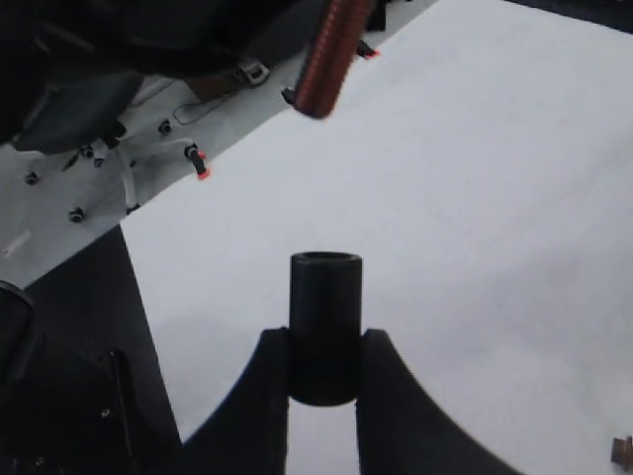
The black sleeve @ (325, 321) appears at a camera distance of 108 mm.
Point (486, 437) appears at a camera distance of 332 mm.
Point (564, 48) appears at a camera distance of 560 mm.
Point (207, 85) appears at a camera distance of 2616 mm.
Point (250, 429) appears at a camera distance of 77 mm.
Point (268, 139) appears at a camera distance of 690 mm.
